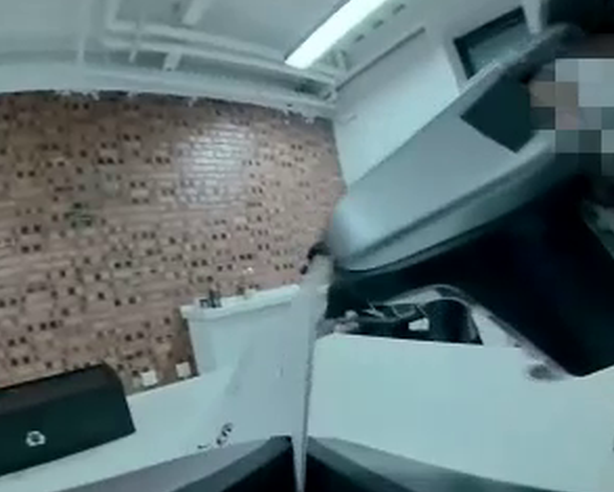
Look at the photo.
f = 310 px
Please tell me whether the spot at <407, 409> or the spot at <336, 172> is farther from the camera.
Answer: the spot at <336, 172>
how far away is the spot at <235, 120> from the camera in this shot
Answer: 255.6 centimetres
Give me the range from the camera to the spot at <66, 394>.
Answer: 27.6 centimetres
